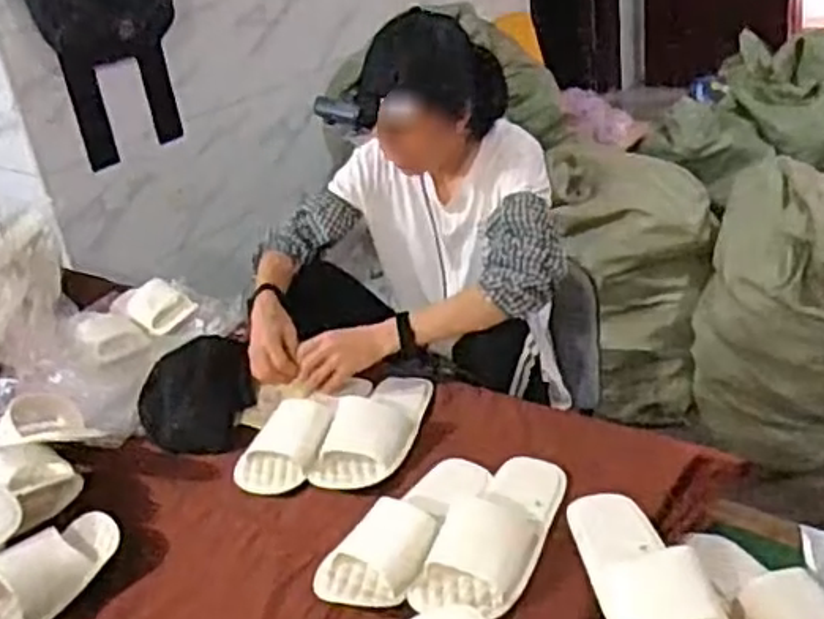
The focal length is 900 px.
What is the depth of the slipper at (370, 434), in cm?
126.9
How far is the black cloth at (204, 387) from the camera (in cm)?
141.9
